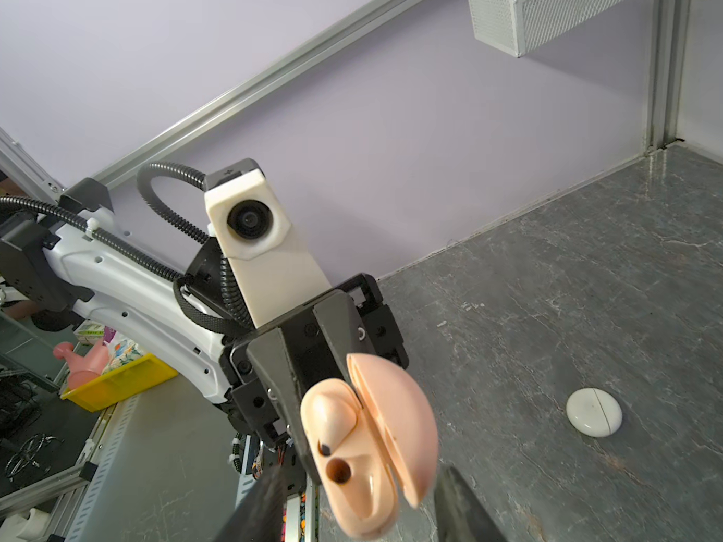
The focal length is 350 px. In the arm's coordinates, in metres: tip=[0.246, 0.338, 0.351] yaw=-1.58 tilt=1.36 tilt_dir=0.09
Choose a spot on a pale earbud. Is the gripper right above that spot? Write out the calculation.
Pale earbud: at (333, 415)
Going straight down, the gripper lands at: (380, 512)
Error right in the image: about -0.007 m
Error up in the image: about 0.022 m
Image right, in the arm's axes = (cos(yaw), sin(yaw)) = (cos(-1.58), sin(-1.58)) = (-0.009, -1.000)
Image up, in the arm's axes = (-sin(yaw), cos(yaw)) = (1.000, -0.009)
Move = error right * image right + error up * image up = -0.007 * (-0.009, -1.000) + 0.022 * (1.000, -0.009) = (0.022, 0.007) m
Goal = tip + move = (0.246, 0.338) + (0.022, 0.007) = (0.268, 0.345) m
Distance to move = sqrt(0.022^2 + 0.007^2) = 0.023 m
Lined up (within 0.02 m)? 0.023 >= 0.02, so no
